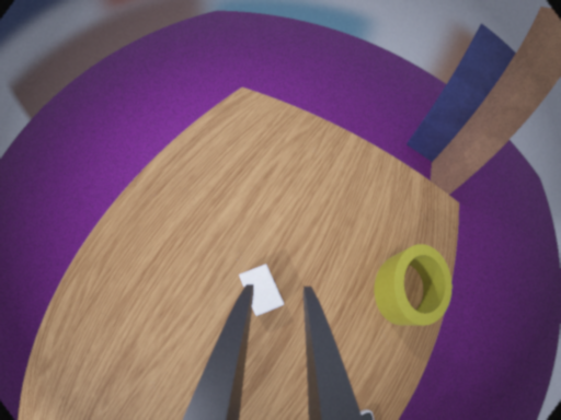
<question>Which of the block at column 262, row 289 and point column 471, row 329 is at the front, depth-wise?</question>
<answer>The block at column 262, row 289</answer>
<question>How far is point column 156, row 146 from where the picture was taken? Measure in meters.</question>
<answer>1.211 meters</answer>
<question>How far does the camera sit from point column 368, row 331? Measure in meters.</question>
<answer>0.221 meters</answer>
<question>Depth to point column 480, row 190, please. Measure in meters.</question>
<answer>1.367 meters</answer>
